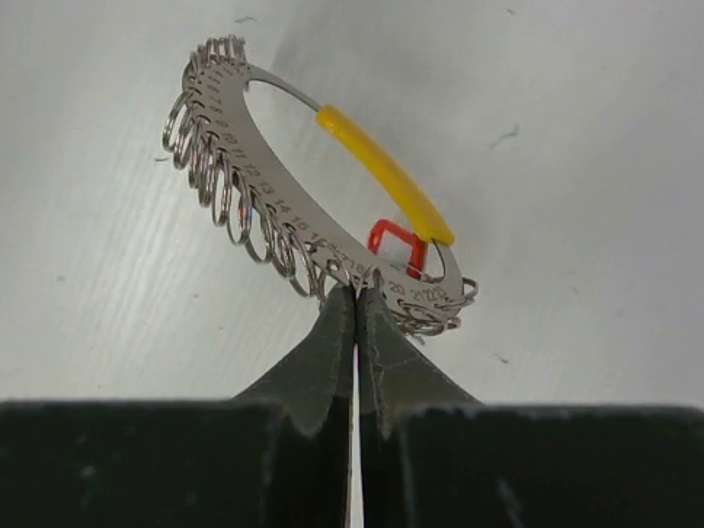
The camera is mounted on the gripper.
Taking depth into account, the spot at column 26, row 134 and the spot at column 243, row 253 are 4.8 in apart.
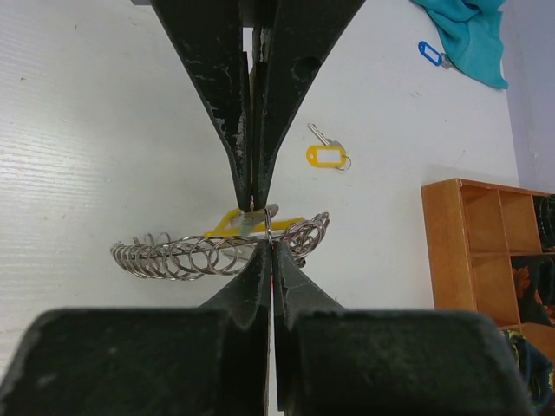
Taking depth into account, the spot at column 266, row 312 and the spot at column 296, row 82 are 2.6 in apart.
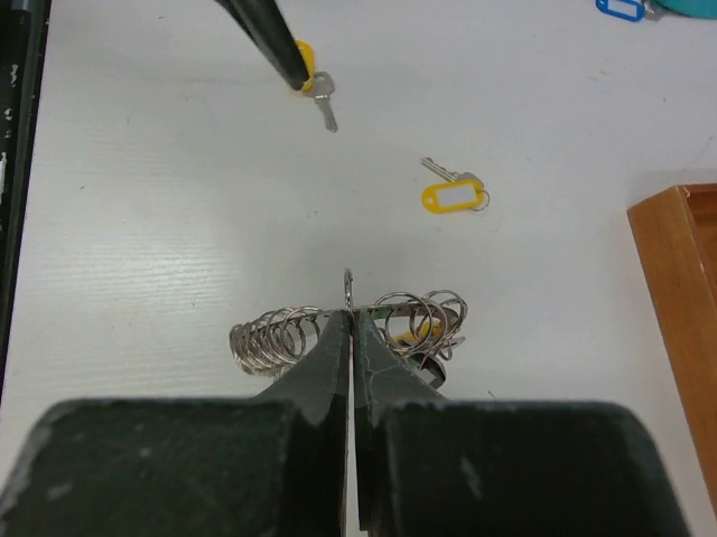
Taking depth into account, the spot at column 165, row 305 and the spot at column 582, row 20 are 17.1 in apart.
